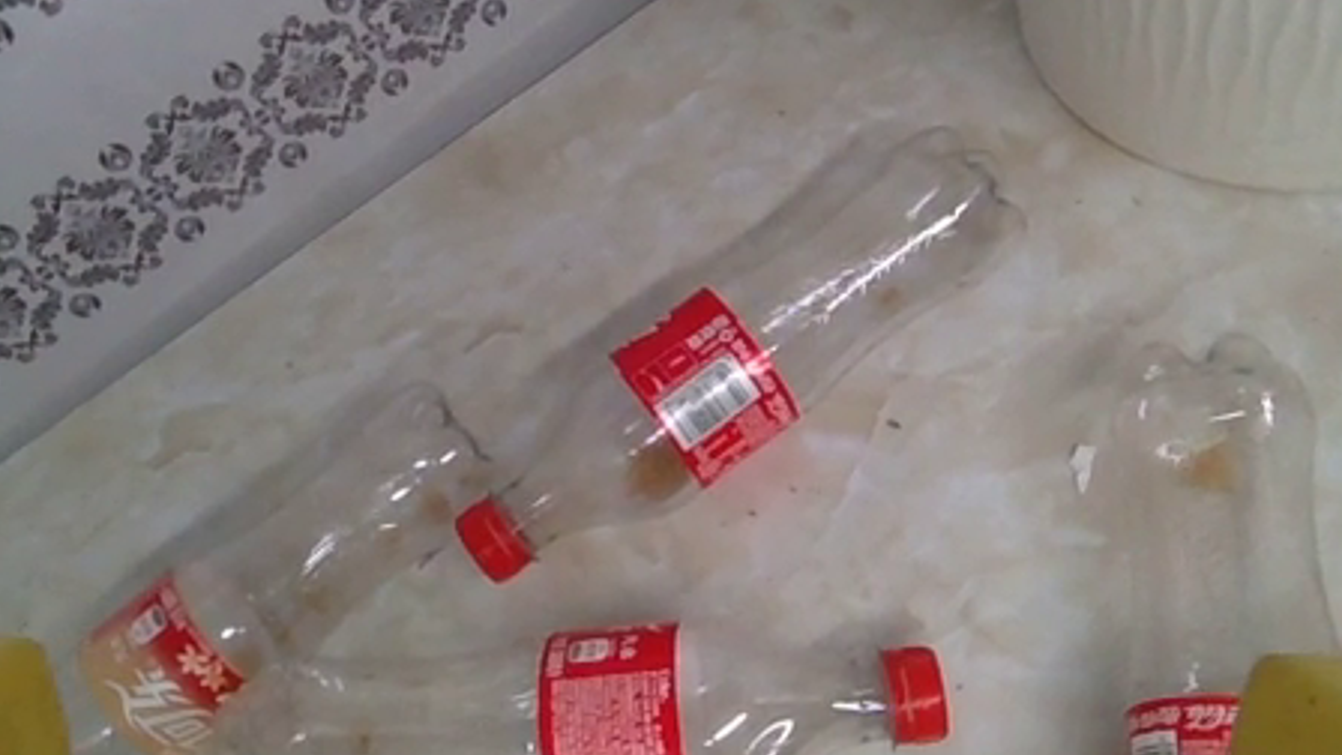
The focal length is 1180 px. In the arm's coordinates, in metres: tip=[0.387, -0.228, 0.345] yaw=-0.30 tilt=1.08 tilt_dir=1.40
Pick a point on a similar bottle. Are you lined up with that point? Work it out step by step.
Similar bottle: pixel (744, 355)
Going straight down, the gripper lands: below the picture
Error right in the picture ≈ -0.029 m
Error up in the picture ≈ 0.194 m
Picture right, in the arm's axes = (cos(yaw), sin(yaw)) = (cos(-0.30), sin(-0.30)) = (0.955, -0.296)
Picture up, in the arm's axes = (-sin(yaw), cos(yaw)) = (0.296, 0.955)
Move = error right × picture right + error up × picture up = -0.029 × (0.955, -0.296) + 0.194 × (0.296, 0.955) = (0.030, 0.194) m
Target = tip + move = (0.387, -0.228) + (0.030, 0.194) = (0.417, -0.034) m
Distance to move = √(0.030² + 0.194²) = 0.196 m
Lined up (within 0.02 m)? 0.196 ≥ 0.02, so no
